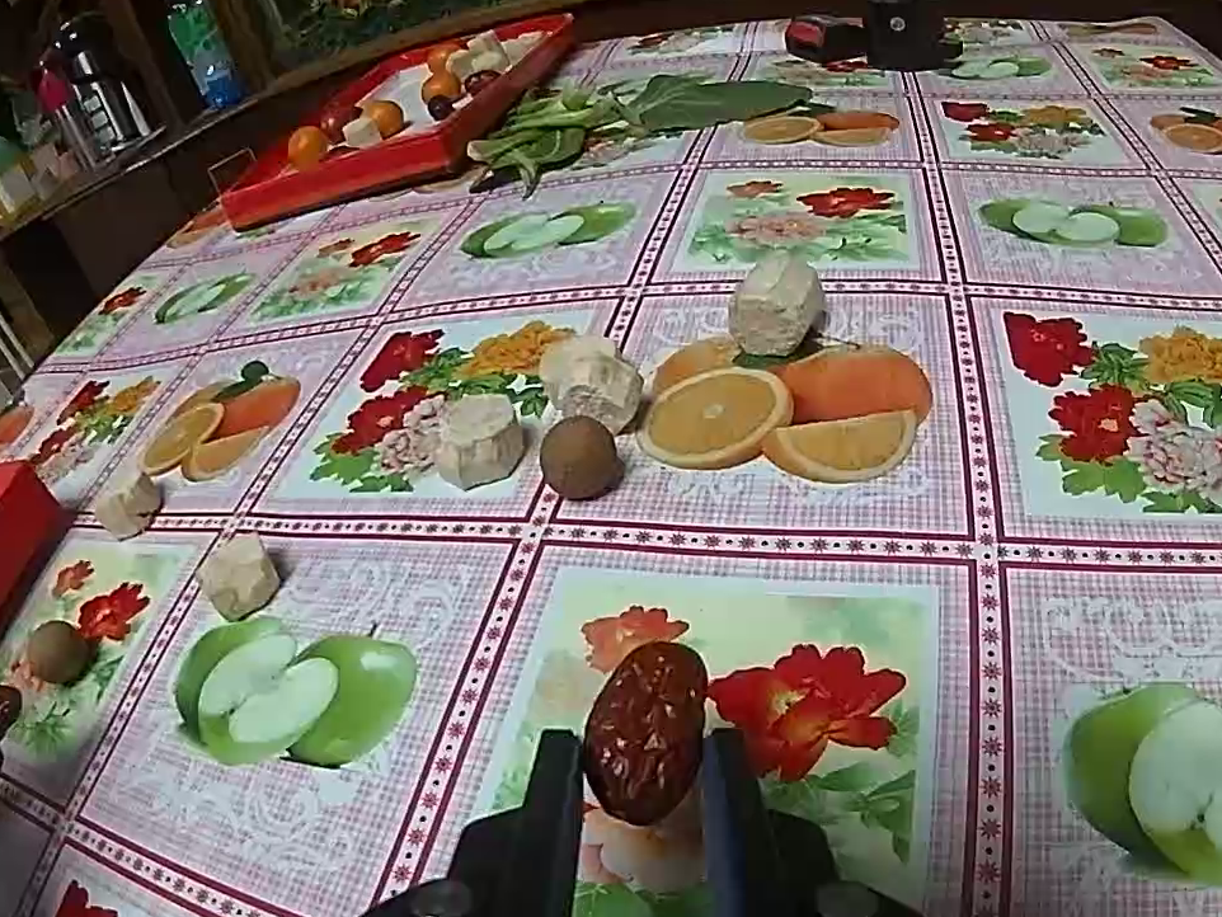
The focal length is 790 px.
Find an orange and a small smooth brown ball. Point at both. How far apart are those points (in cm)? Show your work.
Orange: pixel (718, 418), depth ≈ 23.1 cm
Small smooth brown ball: pixel (577, 459), depth ≈ 20.7 cm
Offset in the image plane ≈ 4.3 cm
Depth offset = 23.1 − 20.7 = 2.4 cm
Straight-line distance = √(offset in the image plane² + depth offset²) = √(4.3² + 2.4²) = 4.9 cm
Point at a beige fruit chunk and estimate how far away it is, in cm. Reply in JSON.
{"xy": [478, 429], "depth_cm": 22.5}
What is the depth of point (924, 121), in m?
0.359
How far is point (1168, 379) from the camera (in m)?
0.201
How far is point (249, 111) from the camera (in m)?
1.204
